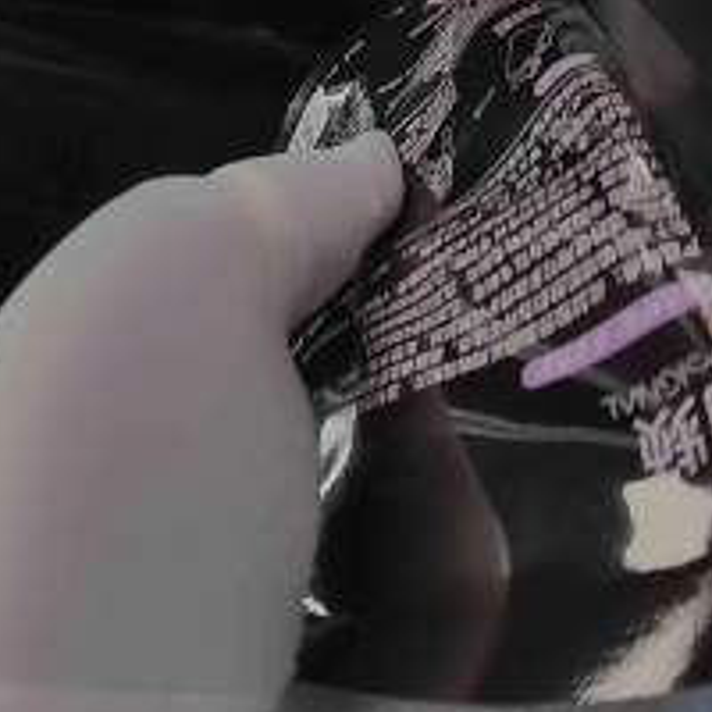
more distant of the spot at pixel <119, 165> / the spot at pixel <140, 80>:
The spot at pixel <140, 80>
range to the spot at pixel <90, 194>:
0.770 m
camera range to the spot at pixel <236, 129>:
0.933 m
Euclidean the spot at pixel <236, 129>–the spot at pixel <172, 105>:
0.161 m
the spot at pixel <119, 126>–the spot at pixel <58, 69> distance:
0.277 m
